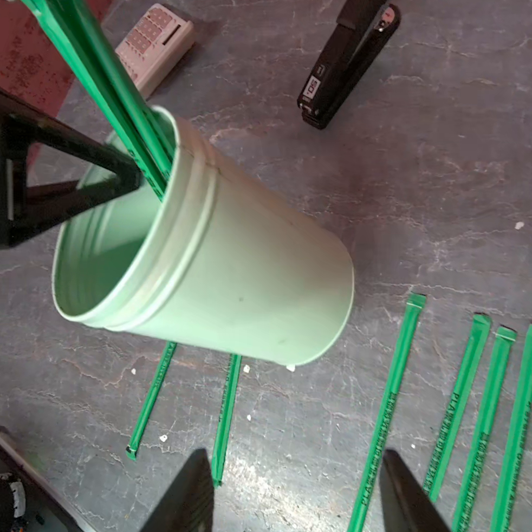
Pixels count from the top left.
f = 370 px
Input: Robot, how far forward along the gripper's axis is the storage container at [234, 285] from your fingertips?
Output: 94 mm
